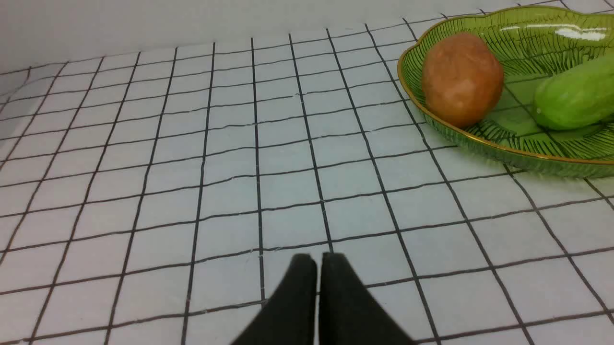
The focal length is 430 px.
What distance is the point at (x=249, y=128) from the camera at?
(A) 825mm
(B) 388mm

(B)

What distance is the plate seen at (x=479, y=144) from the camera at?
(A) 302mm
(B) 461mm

(A)

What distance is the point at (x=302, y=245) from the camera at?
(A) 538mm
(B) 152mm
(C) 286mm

(C)

